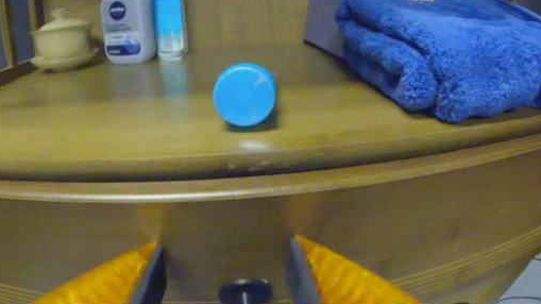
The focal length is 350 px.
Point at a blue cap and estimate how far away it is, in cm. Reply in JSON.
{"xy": [246, 95], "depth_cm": 17.0}
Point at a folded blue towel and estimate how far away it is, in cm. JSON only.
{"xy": [463, 50], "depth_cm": 14.7}
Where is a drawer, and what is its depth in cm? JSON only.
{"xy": [222, 238], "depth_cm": 13.4}
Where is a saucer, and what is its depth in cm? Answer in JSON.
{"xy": [65, 64], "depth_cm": 38.0}
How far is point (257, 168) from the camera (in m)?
0.147
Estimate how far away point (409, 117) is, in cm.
17.4
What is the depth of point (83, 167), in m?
0.146
